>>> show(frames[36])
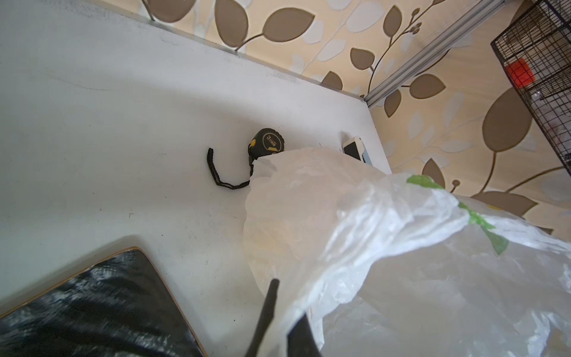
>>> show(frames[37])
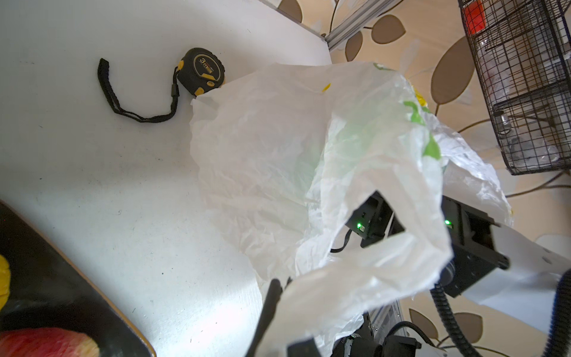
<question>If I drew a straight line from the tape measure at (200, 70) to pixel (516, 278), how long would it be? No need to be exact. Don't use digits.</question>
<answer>Thirty-nine centimetres.</answer>
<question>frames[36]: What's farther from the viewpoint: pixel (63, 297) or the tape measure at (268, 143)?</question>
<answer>The tape measure at (268, 143).</answer>
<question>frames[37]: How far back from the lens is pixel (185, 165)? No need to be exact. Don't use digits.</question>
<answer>Twenty-seven centimetres.</answer>
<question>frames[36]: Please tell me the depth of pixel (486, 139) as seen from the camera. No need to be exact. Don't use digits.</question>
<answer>Fifty-one centimetres.</answer>
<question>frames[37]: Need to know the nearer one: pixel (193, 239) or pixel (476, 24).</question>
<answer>Pixel (193, 239).</answer>
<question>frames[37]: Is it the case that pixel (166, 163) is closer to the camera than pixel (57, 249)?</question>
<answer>No.</answer>
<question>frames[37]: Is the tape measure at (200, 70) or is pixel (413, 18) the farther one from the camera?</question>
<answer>Pixel (413, 18).</answer>
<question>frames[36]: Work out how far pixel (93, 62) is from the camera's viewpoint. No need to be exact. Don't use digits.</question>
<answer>Twenty-eight centimetres.</answer>
